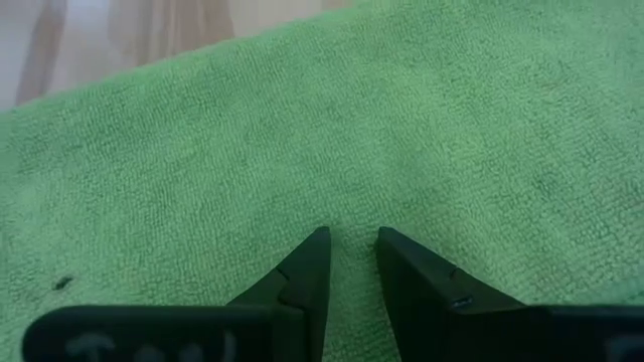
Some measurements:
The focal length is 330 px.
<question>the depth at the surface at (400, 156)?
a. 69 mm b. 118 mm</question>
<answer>b</answer>
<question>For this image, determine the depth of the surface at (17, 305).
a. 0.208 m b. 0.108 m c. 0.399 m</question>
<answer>b</answer>
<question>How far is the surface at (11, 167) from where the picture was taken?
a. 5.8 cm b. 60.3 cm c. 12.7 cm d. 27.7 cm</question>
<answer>c</answer>
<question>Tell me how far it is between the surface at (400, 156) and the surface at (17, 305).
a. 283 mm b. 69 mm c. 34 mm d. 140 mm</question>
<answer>d</answer>
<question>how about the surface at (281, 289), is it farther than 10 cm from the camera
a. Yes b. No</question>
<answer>b</answer>
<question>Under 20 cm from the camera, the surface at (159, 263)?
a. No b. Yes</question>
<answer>b</answer>
